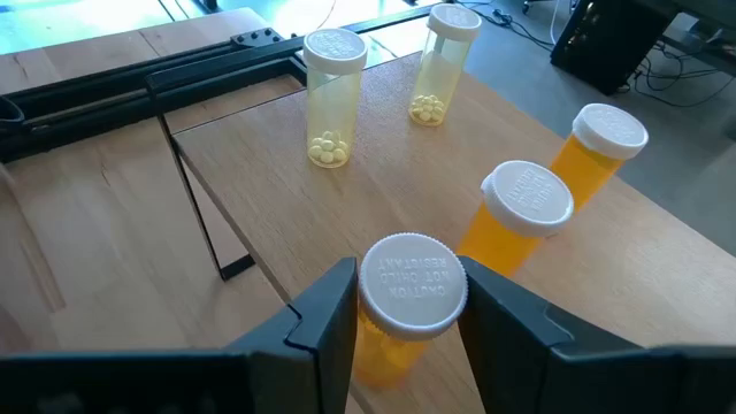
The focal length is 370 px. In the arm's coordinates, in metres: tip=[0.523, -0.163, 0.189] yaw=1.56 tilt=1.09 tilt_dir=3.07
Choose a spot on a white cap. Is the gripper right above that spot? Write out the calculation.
White cap: at (412, 282)
Where the gripper would land: (410, 270)
Error right in the picture ~ -0.004 m
Error up in the picture ~ -0.013 m
Picture right, in the arm's axes = (cos(yaw), sin(yaw)) = (cos(1.56), sin(1.56)) = (0.011, 1.000)
Picture up, in the arm's axes = (-sin(yaw), cos(yaw)) = (-1.000, 0.011)
Move = error right * picture right + error up * picture up = -0.004 * (0.011, 1.000) + (-0.013) * (-1.000, 0.011) = (0.013, -0.004) m
Target = tip + move = (0.523, -0.163) + (0.013, -0.004) = (0.536, -0.167) m
Distance to move = sqrt(0.013**2 + (-0.004)**2) = 0.014 m
Lined up (within 0.02 m)? 0.014 < 0.02, so yes
